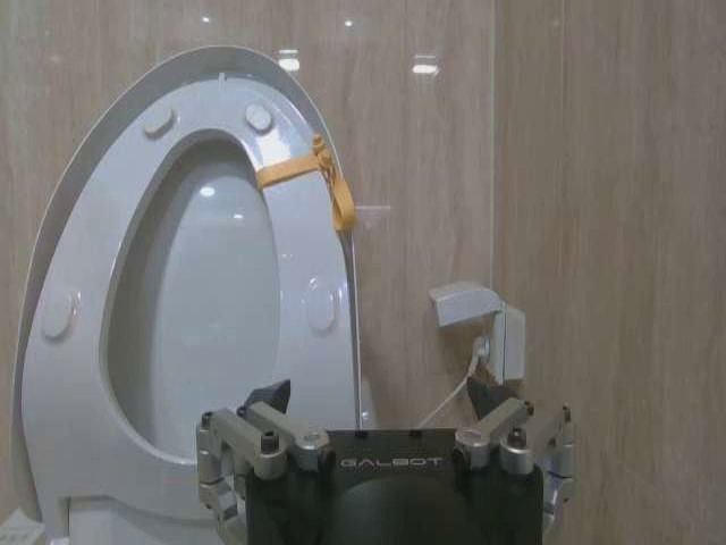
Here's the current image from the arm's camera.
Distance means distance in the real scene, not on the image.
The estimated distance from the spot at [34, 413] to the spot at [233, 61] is 0.405 metres.
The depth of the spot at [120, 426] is 0.401 metres.
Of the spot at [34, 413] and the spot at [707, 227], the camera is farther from the spot at [34, 413].
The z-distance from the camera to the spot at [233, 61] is 0.523 metres.
